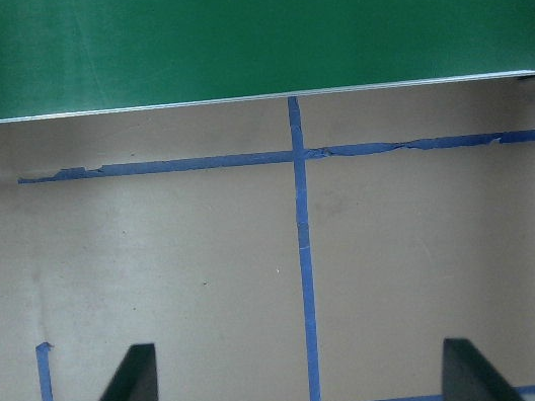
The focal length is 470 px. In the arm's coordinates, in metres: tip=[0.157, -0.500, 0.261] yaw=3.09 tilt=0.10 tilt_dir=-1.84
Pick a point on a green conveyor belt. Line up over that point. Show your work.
Green conveyor belt: pixel (240, 20)
Where the gripper would land: (269, 241)
Offset right in the picture ~ -0.019 m
Offset up in the picture ~ 0.174 m
Picture right, in the arm's axes = (cos(yaw), sin(yaw)) = (cos(3.09), sin(3.09)) = (-0.999, 0.052)
Picture up, in the arm's axes = (-sin(yaw), cos(yaw)) = (-0.052, -0.999)
Move = offset right * picture right + offset up * picture up = -0.019 * (-0.999, 0.052) + 0.174 * (-0.052, -0.999) = (0.010, -0.175) m
Goal = tip + move = (0.157, -0.500) + (0.010, -0.175) = (0.167, -0.675) m
Distance to move = sqrt(0.010**2 + (-0.175)**2) = 0.175 m
Lined up before the move (within 0.02 m)? 0.175 >= 0.02, so no
